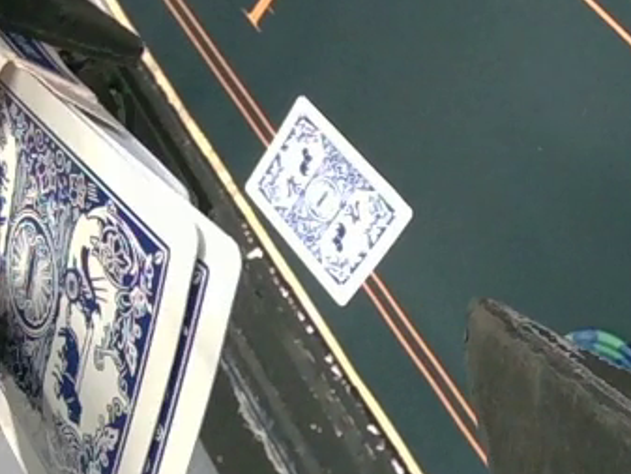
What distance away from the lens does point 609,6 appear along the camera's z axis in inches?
12.26

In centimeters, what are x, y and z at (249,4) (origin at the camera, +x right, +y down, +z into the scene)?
(-3.5, -12.3, 42.8)

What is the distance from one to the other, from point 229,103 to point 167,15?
2.95 inches

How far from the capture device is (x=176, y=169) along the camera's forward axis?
46.7cm

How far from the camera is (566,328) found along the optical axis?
0.33m

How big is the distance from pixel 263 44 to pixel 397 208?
119mm

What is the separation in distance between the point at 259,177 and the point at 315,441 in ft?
0.46

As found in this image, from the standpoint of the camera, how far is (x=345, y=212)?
15.60 inches

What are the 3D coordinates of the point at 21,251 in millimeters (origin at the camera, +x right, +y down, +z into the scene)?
(-49, 2, 132)

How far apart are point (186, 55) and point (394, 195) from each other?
0.535 ft

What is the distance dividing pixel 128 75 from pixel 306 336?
7.95 inches

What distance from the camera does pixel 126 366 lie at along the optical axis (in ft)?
0.36

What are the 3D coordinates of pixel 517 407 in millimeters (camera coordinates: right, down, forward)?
(30, 26, 127)

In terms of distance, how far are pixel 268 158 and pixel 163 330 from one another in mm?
327

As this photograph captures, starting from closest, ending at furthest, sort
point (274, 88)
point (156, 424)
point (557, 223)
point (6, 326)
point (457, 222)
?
point (156, 424), point (6, 326), point (557, 223), point (457, 222), point (274, 88)

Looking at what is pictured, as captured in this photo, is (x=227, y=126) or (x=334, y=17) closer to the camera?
(x=334, y=17)

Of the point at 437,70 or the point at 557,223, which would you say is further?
the point at 437,70

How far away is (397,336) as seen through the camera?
0.38 meters

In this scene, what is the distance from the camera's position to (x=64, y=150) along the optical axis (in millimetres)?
121

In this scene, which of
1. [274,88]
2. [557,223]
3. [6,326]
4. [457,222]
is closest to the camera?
[6,326]

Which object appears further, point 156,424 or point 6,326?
point 6,326

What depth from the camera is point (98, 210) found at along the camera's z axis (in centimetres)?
11.5

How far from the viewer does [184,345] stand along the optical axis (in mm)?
102
